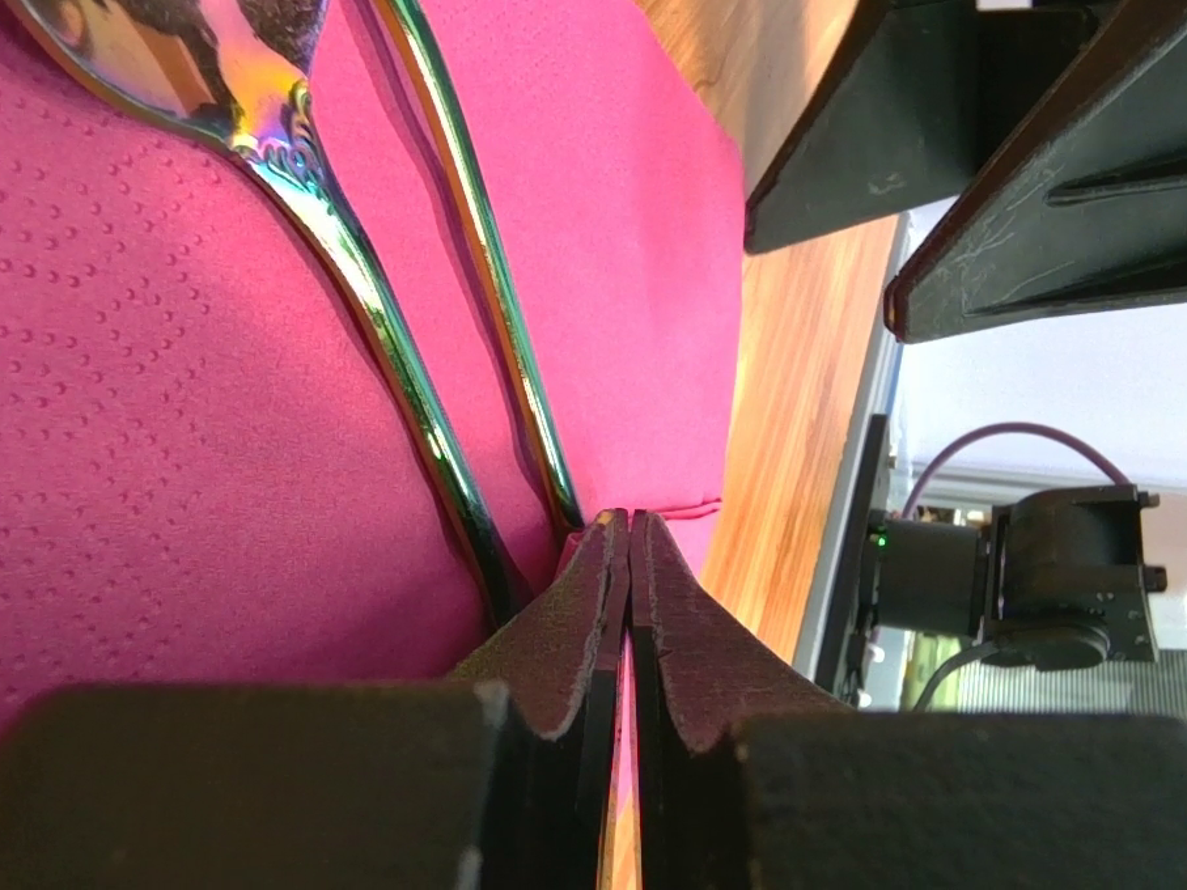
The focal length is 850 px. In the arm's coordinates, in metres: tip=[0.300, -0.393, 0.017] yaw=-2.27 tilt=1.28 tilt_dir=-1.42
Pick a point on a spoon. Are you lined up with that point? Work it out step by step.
Spoon: pixel (179, 28)
Going straight down, the gripper lands at: (578, 530)
Error right in the image: about -0.088 m
Error up in the image: about 0.055 m
Image right, in the arm's axes = (cos(yaw), sin(yaw)) = (cos(-2.27), sin(-2.27)) = (-0.644, -0.765)
Image up, in the arm's axes = (-sin(yaw), cos(yaw)) = (0.765, -0.644)
Move = error right * image right + error up * image up = -0.088 * (-0.644, -0.765) + 0.055 * (0.765, -0.644) = (0.099, 0.032) m
Target = tip + move = (0.300, -0.393) + (0.099, 0.032) = (0.399, -0.361) m
Distance to move = sqrt(0.099^2 + 0.032^2) = 0.104 m
Lined up (within 0.02 m)? 0.104 >= 0.02, so no
